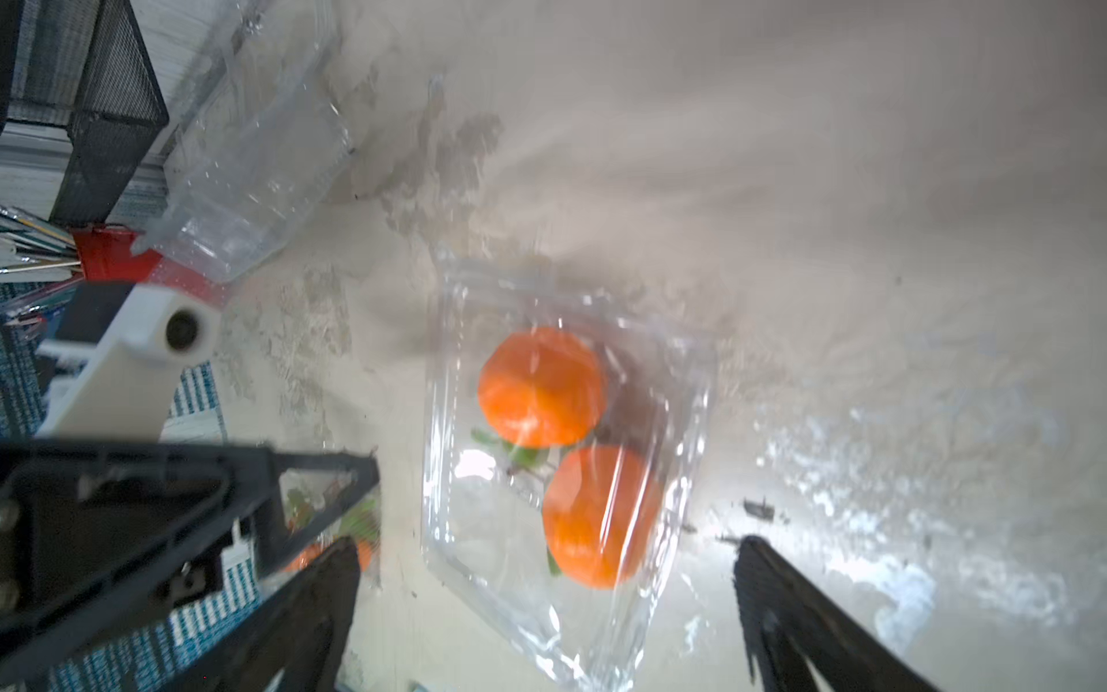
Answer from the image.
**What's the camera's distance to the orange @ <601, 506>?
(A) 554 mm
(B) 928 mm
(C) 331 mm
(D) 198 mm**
D

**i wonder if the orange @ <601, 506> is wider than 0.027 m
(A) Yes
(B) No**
A

